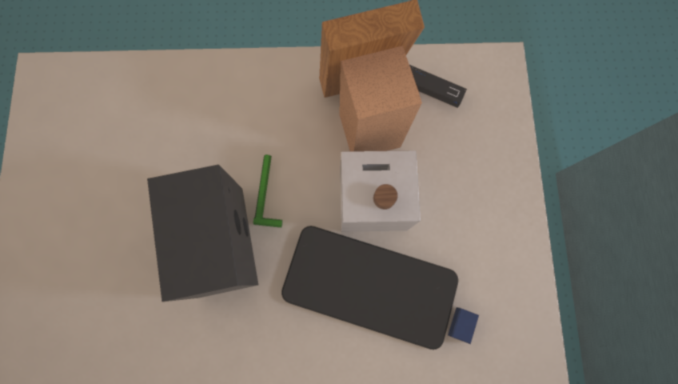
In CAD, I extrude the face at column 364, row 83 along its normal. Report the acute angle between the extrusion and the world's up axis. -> 0°
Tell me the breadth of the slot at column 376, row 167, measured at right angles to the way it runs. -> 0.6 centimeters
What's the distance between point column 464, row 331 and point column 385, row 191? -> 14.4 centimeters
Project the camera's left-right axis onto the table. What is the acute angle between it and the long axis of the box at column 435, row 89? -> 25°
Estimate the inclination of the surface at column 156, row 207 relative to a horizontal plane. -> 0°
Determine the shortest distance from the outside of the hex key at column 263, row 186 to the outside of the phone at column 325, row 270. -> 1.8 centimeters
